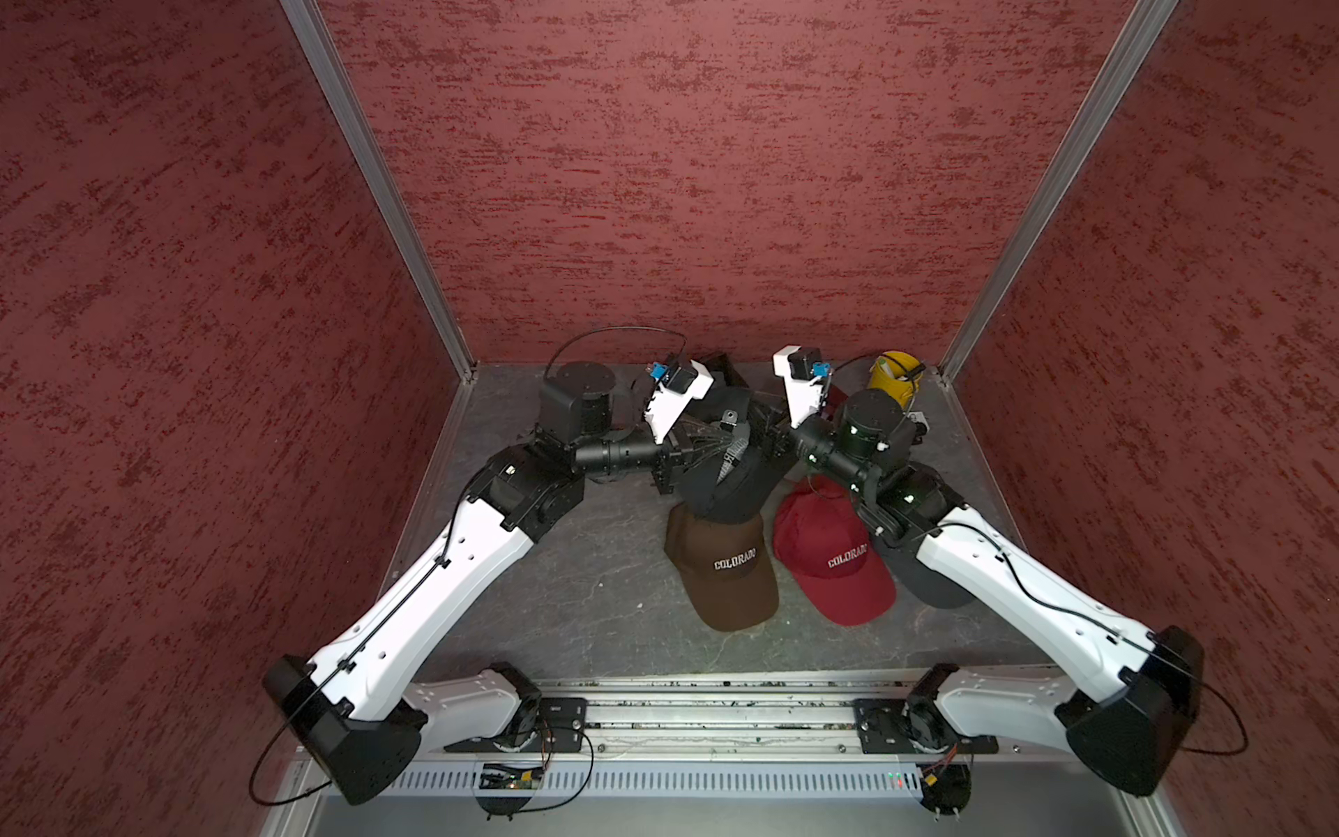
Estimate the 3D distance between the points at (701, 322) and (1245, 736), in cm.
97.9
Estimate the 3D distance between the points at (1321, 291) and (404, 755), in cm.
101.8
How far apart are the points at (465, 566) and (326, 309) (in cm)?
59.2
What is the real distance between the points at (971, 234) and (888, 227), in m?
0.173
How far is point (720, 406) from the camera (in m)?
0.676
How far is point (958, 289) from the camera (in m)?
1.094
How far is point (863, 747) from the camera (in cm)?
73.8
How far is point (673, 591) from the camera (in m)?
0.888
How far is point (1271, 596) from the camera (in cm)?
58.2
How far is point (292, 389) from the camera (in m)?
0.717
